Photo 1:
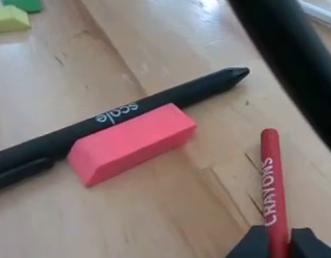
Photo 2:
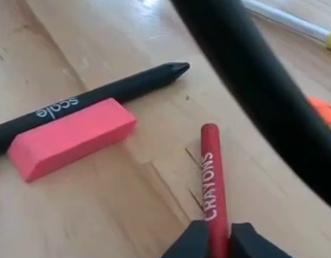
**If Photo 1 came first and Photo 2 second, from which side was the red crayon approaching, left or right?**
Right

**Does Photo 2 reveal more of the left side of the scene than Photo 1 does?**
No

